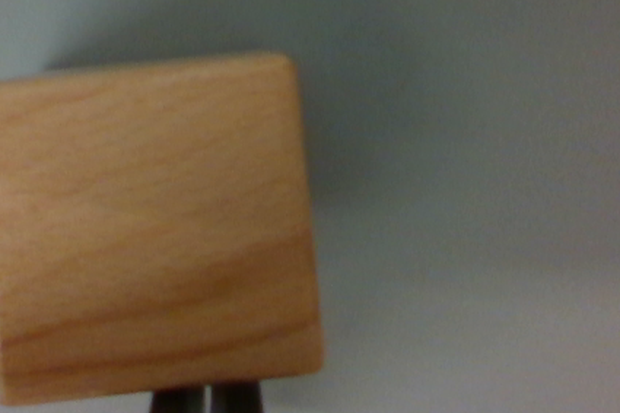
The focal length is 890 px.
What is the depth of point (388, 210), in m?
0.163
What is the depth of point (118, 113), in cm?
11.5
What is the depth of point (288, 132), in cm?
11.6
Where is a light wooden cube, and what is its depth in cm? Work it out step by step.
Location: (148, 215)
Edge pixels: (130, 66), (162, 387)
Apparent size = sqrt((162 - 130)^2 + (387 - 66)^2) = 323 px
Real size ≈ 4.2 cm
Depth = focal length * real size / apparent size = 890 * 4.2 / 323 = 11.6 cm
